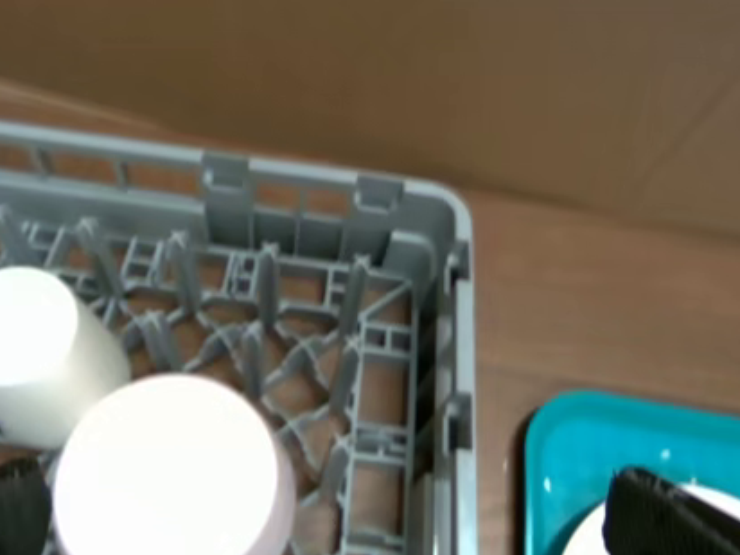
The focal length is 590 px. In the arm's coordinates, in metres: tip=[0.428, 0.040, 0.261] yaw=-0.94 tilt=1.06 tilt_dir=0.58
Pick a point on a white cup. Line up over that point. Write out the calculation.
White cup: at (35, 354)
Where the gripper would land: below the picture
Gap right in the picture ≈ -0.115 m
Gap up in the picture ≈ 0.092 m
Picture right, in the arm's axes = (cos(yaw), sin(yaw)) = (cos(-0.94), sin(-0.94)) = (0.590, -0.808)
Picture up, in the arm's axes = (-sin(yaw), cos(yaw)) = (0.808, 0.590)
Move = gap right * picture right + gap up * picture up = -0.115 * (0.590, -0.808) + 0.092 * (0.808, 0.590) = (0.006, 0.147) m
Goal = tip + move = (0.428, 0.040) + (0.006, 0.147) = (0.434, 0.187) m
Distance to move = sqrt(0.006^2 + 0.147^2) = 0.147 m
Lined up before moving (within 0.02 m)? 0.147 >= 0.02, so no
